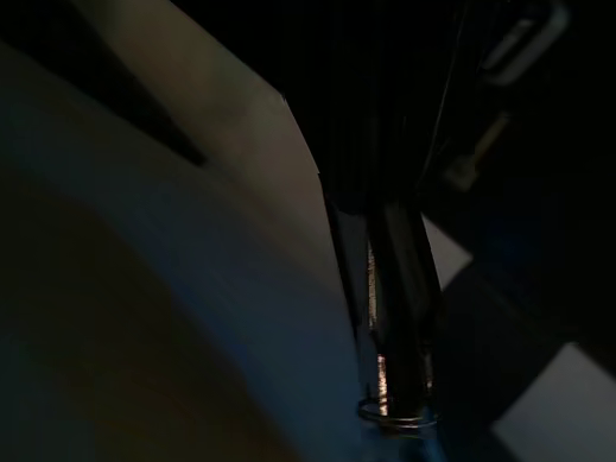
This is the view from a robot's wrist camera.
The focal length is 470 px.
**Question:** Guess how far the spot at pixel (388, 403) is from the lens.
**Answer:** 8.8 cm

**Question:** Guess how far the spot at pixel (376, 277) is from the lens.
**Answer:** 8.6 cm

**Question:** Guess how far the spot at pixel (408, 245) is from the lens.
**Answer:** 8.5 cm

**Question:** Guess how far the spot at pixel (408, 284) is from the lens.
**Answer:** 8.6 cm

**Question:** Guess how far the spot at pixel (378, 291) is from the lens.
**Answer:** 8.7 cm

